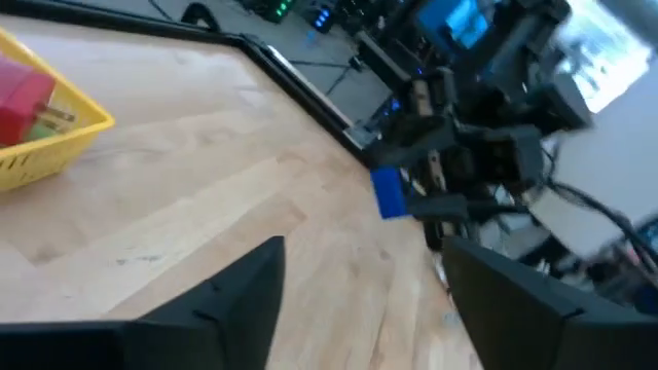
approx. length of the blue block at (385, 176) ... 36 millimeters
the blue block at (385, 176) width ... 19 millimeters
